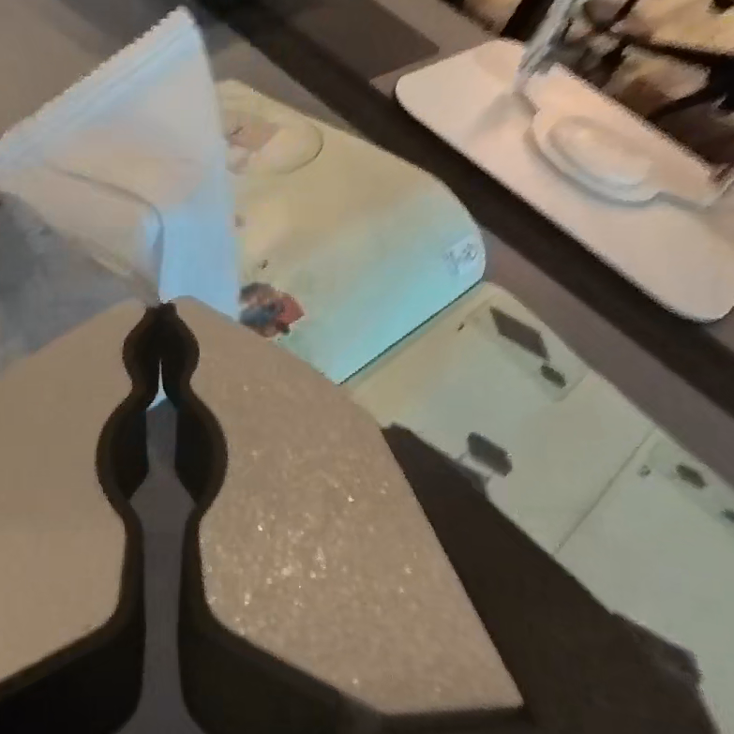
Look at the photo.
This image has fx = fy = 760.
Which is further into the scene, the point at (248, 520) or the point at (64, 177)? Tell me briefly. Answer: The point at (64, 177) is the farther one.
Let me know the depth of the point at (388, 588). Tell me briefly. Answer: 3.1 in.
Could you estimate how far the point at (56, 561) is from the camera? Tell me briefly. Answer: The point at (56, 561) sits about 2.8 in away.
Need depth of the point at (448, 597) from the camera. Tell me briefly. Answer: The point at (448, 597) sits about 3.1 in away.
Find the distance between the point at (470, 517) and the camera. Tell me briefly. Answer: Looks like 3.5 in.
